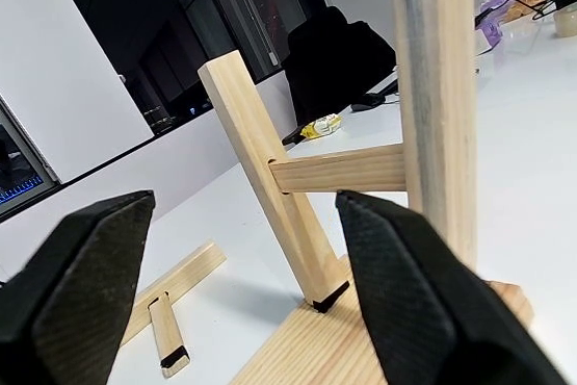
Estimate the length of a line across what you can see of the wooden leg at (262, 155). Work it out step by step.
Physical size ≈ 21.4 cm
Edges: (216, 58), (332, 300)
Apparent size = √((332 - 216)² + (300 - 58)²) = 268 px
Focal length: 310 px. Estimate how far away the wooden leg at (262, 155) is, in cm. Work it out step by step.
Distance from the camera = focal length × physical size / apparent size = 310 × 21.4 / 268 = 24.8 cm
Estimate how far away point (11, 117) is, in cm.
122.0
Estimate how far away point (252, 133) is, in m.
0.25
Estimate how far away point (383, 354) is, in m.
0.08
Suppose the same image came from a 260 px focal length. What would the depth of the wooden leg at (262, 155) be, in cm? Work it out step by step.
Distance from the camera = focal length × physical size / apparent size = 260 × 21.4 / 268 = 20.8 cm
